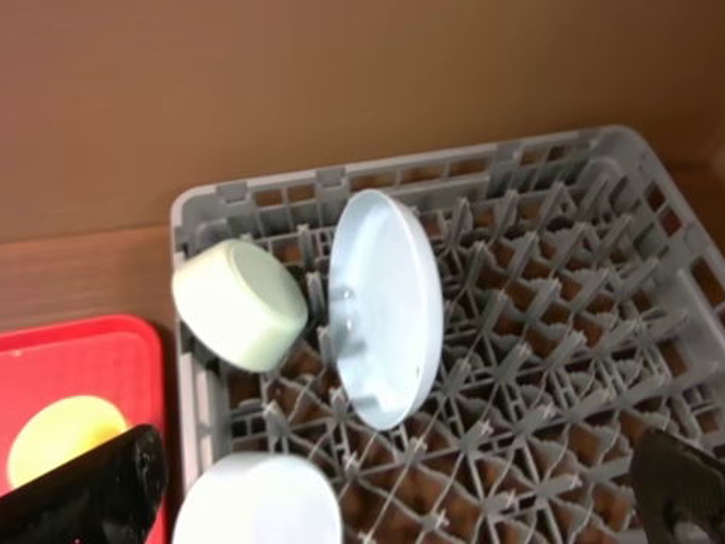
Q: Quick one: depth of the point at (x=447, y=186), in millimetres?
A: Estimated at 526 mm.
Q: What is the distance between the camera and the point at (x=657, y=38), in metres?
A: I'd estimate 0.452 m.
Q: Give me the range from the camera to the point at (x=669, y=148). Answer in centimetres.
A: Looks like 60.2 cm.
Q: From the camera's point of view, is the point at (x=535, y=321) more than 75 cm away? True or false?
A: false
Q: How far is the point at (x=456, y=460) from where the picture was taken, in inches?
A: Close to 16.8 in.
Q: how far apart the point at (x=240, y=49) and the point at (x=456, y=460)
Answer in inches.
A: I'd say 15.4 in.
